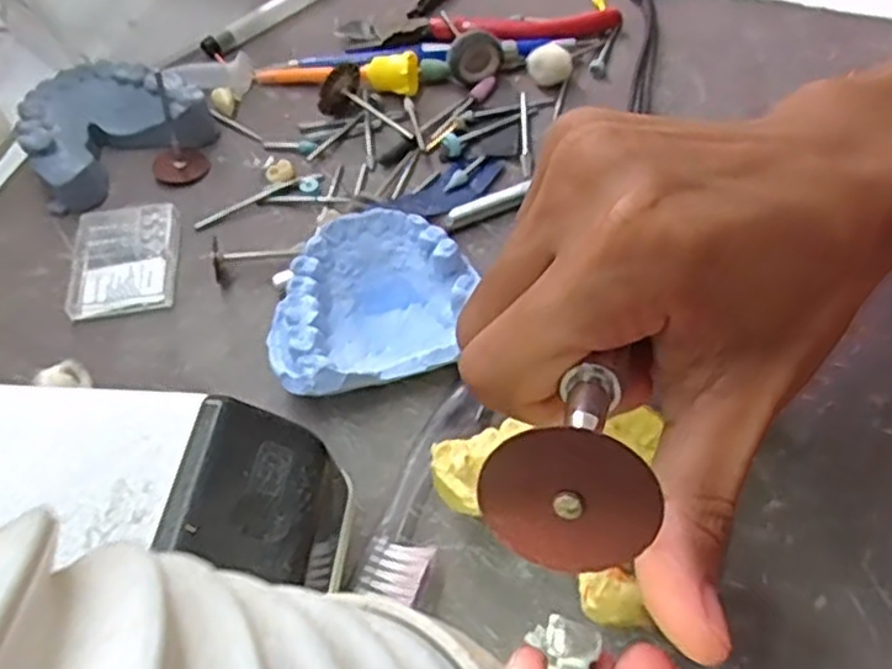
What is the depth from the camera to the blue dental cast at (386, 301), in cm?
26.9
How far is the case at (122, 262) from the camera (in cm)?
29.5
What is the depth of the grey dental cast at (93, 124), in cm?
32.7
